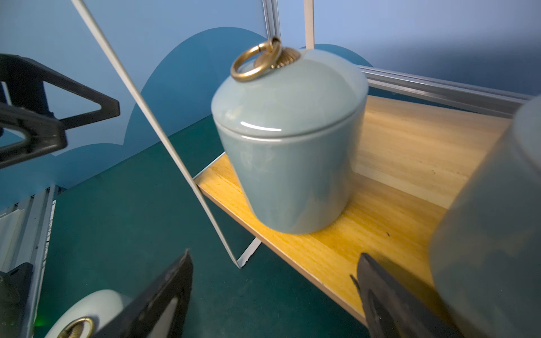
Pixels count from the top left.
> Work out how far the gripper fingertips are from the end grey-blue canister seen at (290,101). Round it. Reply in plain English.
Straight-line range from the fingertips to the end grey-blue canister seen at (290,101): 8 centimeters.
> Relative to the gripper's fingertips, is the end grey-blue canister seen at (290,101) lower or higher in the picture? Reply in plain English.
The end grey-blue canister seen at (290,101) is higher in the picture.
